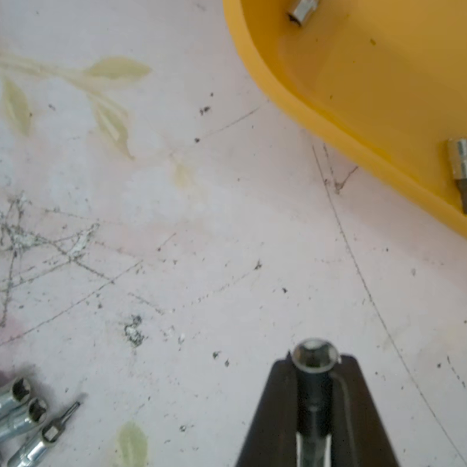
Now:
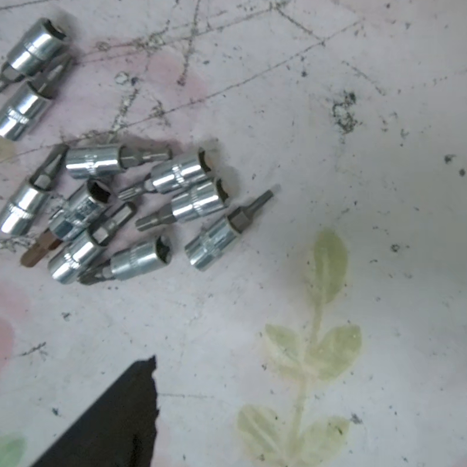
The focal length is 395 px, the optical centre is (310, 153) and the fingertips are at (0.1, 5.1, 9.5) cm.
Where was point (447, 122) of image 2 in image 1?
[212, 328]
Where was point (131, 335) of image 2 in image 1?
out of view
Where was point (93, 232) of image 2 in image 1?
out of view
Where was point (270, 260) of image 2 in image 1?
[85, 454]
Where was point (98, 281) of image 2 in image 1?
out of view
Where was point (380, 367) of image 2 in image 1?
out of view
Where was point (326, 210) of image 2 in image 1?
[126, 407]
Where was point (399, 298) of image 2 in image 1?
out of view
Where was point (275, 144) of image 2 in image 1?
[81, 362]
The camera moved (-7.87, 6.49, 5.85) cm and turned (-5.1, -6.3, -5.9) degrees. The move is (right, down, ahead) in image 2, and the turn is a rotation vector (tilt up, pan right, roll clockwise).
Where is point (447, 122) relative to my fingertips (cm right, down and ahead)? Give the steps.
Match in image 1: (212, 328)
Lens distortion: small
Corrected for the turn = (212, 328) rotated by (5.1, 6.3, 5.9) degrees = (245, 276)
Parallax in x = 245 - 447 = -202 px
Pixels from centre = 245 - 310 = -65 px
Depth = (focal length × move right - pixels from centre × move ahead) / parallax = (395 × (-7.87) - (-65) × 5.85) / (-202) = (-3108.65 - (-380.25)) / (-202) = -2728.4 / (-202) = 13.5 cm
Right of the camera = (x - centre x) × depth / focal length = (447 - 310) × 13.5 / 395 = 4.7 cm
Down from the camera = (y - centre y) × depth / focal length = (122 - 153) × 13.5 / 395 = -1.1 cm
Offset = (right, down, depth) - fingertips = (4.7, -1.1, 13.5) - (0.1, 5.1, 9.5) = (4.6, -6.2, 4.0) cm
If I closed now, would that point be between the fingertips? no
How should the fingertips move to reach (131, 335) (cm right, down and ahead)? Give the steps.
Match in image 1: out of view, so can't triangulate
Estimated depth ≈ 14.6 cm
Right of the camera ≈ -6.6 cm
Down from the camera ≈ 6.3 cm
Offset = (right, down, depth) - fingertips = (-6.6, 6.3, 14.6) - (0.1, 5.1, 9.5) = (-6.7, 1.2, 5.1) cm
If I closed now, would that point be between the fingertips? no
